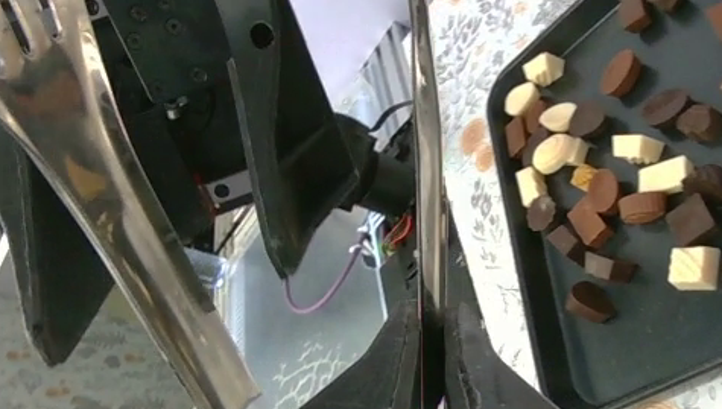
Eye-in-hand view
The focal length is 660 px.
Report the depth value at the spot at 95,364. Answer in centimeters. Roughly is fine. 235 centimeters.
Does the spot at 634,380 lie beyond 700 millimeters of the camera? Nope
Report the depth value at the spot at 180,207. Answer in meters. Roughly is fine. About 0.27 meters.
